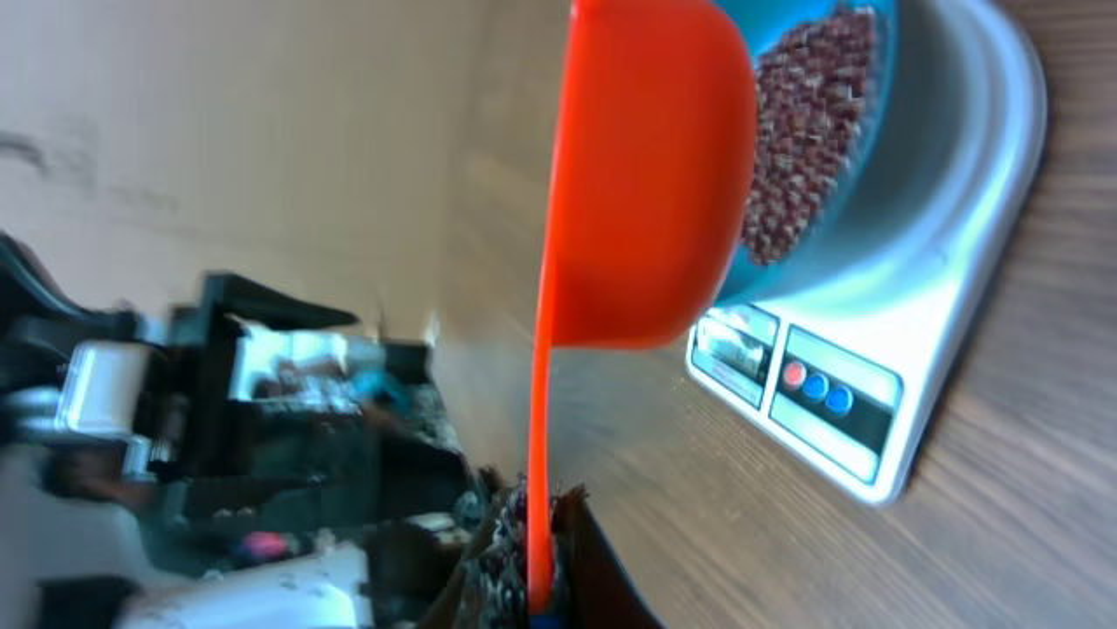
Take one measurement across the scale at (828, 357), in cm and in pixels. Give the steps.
True size ≈ 19.8 cm
Opposite edges: (777, 439), (1030, 47)
Size in the image = √((1030 - 777)² + (439 - 47)²) = 467 px
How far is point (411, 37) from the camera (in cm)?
85.3
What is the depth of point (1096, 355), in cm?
19.6
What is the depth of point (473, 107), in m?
0.935
